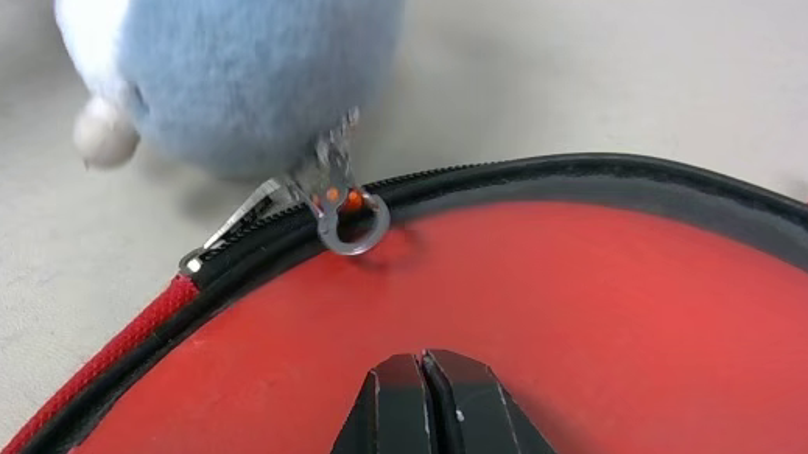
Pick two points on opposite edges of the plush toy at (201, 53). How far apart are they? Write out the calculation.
Physical span ≈ 6.3 cm
Opposite edges: (69, 53), (393, 53)
Apparent span = 393 − 69 = 324 px
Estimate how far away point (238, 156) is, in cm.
11.7
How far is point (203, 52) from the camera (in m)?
0.105
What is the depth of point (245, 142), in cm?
11.4
